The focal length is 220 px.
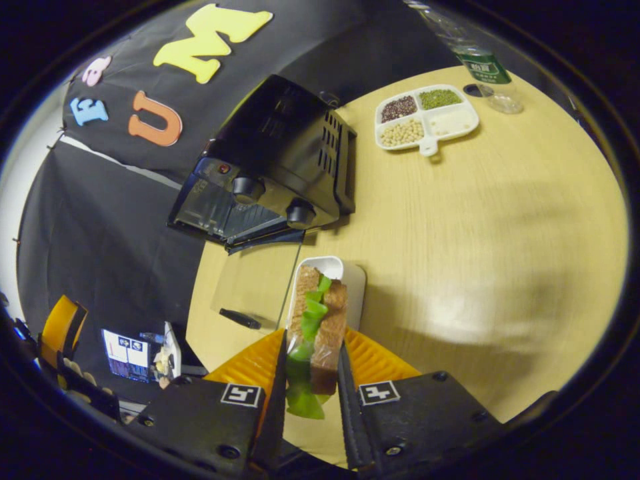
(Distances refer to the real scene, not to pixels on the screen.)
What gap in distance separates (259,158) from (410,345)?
0.813 ft

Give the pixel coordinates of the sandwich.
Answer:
(317, 327)

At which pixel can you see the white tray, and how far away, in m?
(353, 279), 0.206 m

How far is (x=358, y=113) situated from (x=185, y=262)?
1.324m

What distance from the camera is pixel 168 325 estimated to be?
3.592ft

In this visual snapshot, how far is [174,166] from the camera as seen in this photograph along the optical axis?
2.917ft

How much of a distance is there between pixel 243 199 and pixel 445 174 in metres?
0.219

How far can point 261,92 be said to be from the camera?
0.206 meters

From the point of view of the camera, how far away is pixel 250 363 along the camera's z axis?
8.9 centimetres

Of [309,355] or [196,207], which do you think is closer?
[309,355]

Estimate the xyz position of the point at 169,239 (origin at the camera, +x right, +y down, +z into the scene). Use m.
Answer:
(-0.933, -0.007, 1.094)

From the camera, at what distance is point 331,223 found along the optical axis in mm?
309

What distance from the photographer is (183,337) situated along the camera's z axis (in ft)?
3.614

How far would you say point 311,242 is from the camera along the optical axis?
1.083 ft

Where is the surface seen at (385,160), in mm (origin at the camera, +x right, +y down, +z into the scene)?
(93, -126, 272)

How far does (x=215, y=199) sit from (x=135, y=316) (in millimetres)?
1325

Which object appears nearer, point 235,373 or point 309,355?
point 235,373

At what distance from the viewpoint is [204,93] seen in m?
0.449

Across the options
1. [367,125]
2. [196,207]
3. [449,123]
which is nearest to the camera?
[449,123]
